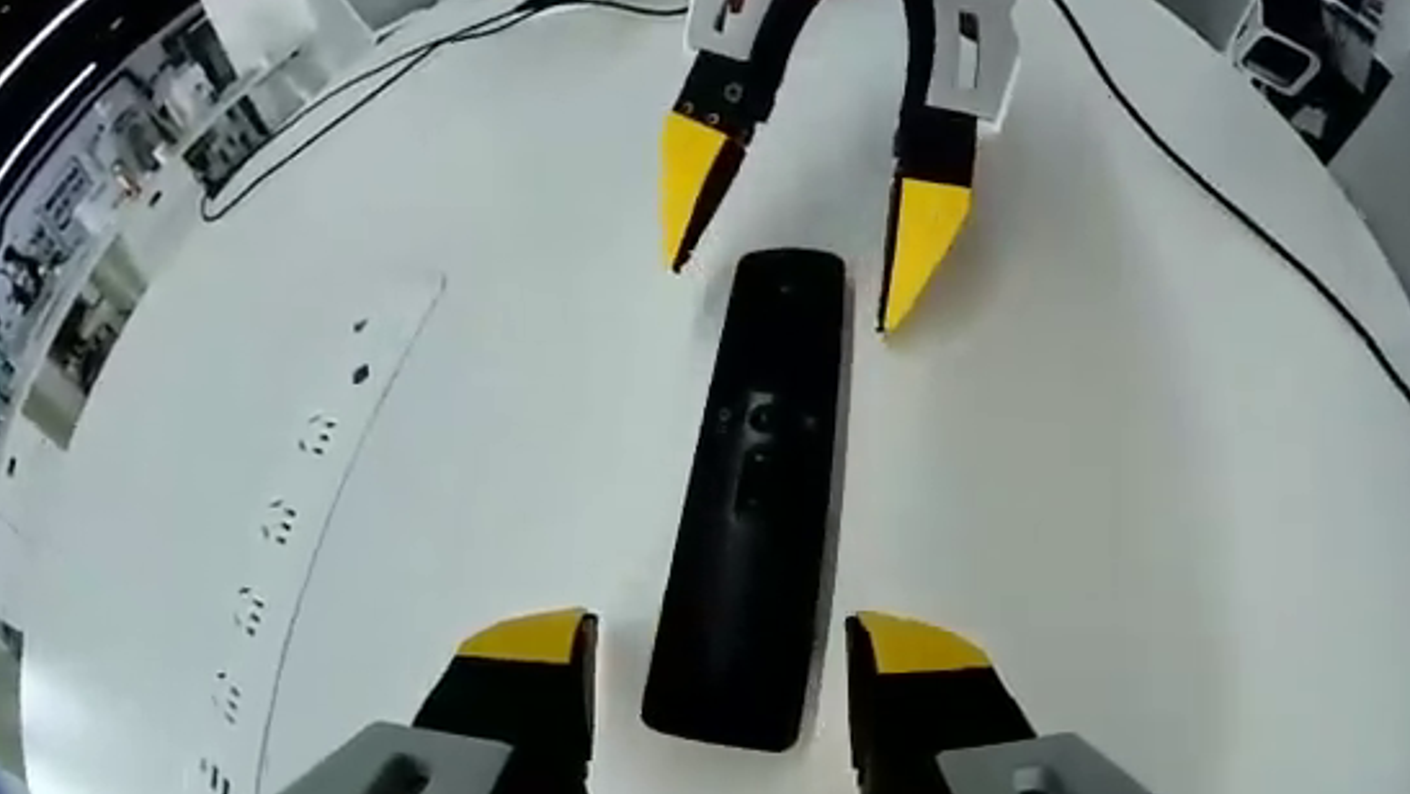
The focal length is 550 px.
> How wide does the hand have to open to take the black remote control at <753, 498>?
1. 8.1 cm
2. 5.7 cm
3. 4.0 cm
3.
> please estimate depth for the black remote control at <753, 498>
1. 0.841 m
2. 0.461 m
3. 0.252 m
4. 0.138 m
4.
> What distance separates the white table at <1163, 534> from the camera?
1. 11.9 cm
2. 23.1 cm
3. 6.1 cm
1.
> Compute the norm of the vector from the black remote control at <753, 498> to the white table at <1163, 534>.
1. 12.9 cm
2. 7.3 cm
1.
